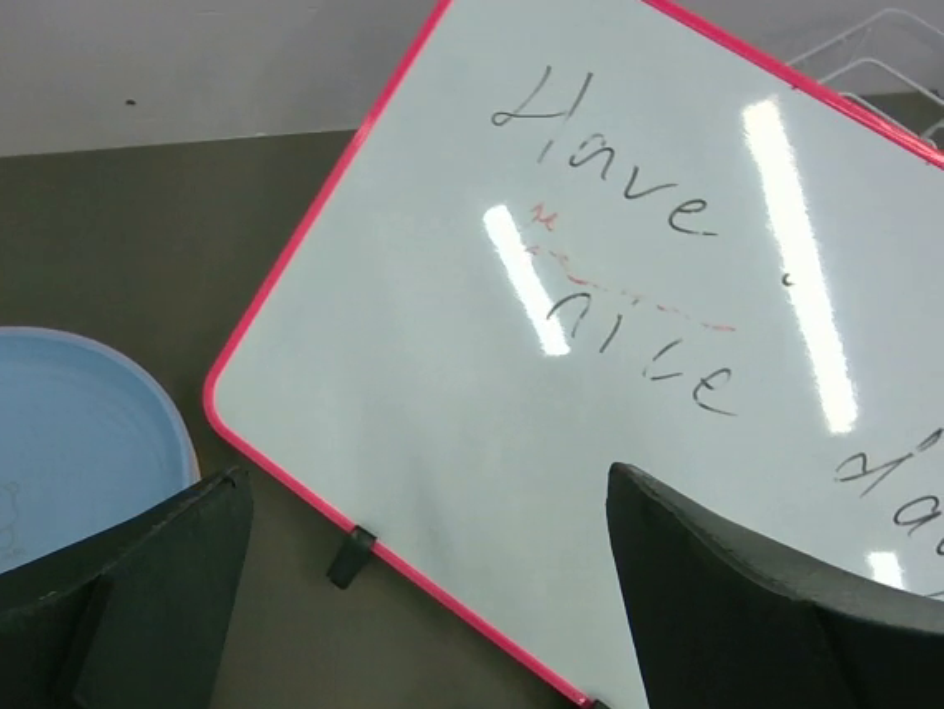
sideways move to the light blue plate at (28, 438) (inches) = left: 8.3
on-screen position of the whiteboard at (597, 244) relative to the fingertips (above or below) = above
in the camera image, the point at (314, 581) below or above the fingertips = below
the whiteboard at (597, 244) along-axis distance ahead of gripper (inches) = 6.8
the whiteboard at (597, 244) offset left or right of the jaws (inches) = right: 3.2
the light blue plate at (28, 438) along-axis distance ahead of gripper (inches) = 4.7
